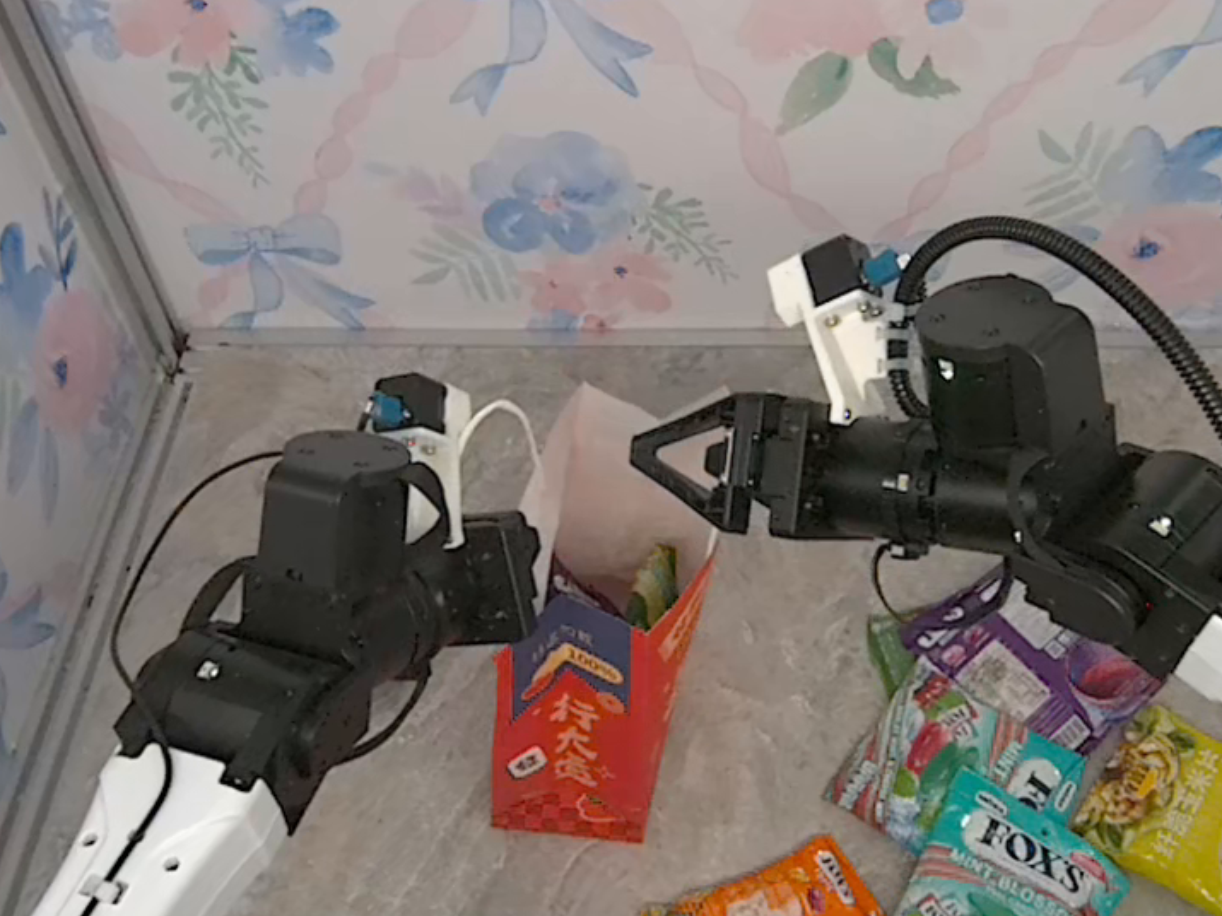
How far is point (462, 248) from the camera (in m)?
1.194
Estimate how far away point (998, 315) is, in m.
0.521
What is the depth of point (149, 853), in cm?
47.3
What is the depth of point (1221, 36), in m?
1.028
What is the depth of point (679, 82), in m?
1.063
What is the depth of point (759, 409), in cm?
58.3
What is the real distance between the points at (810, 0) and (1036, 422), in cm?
60.7
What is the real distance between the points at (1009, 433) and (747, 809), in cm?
49.5
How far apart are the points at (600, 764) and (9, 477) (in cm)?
53.6
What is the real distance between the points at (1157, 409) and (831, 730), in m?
0.463
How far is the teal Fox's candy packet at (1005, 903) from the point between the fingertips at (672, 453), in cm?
41.1
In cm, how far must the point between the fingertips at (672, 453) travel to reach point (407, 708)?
19.3
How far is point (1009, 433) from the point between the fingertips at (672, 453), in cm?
20.4
